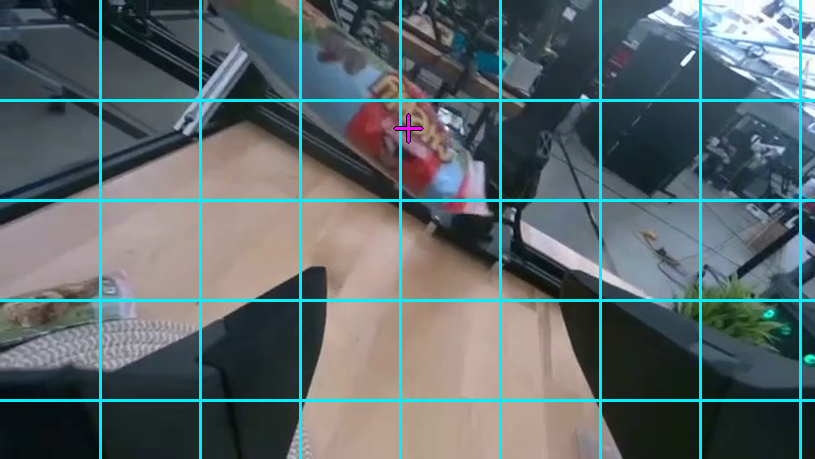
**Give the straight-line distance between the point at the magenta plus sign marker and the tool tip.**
54 mm.

